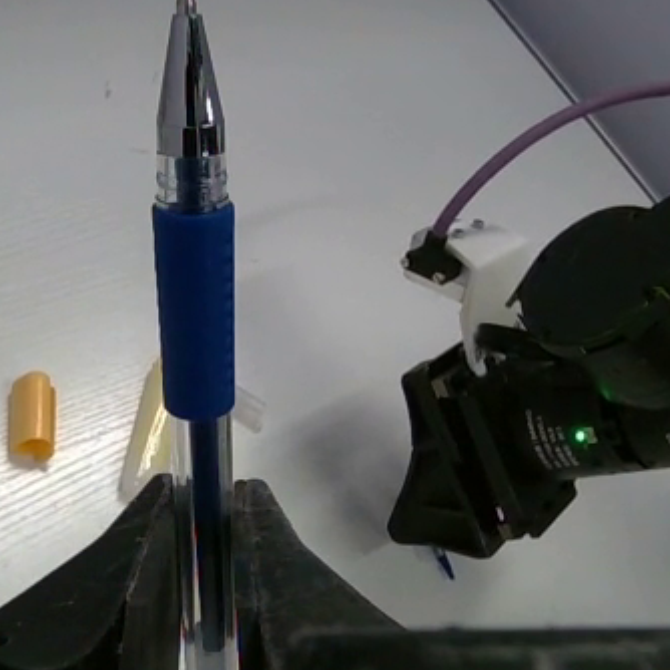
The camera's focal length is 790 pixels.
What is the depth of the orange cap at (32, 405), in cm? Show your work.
True size: about 4.2 cm
Edges: (32, 374), (32, 456)
Apparent size = 456 - 374 = 82 px
Distance = focal length * true size / apparent size = 790 * 4.2 / 82 = 40.5 cm
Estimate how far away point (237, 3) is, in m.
0.630
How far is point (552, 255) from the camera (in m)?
0.293
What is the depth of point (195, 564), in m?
0.126
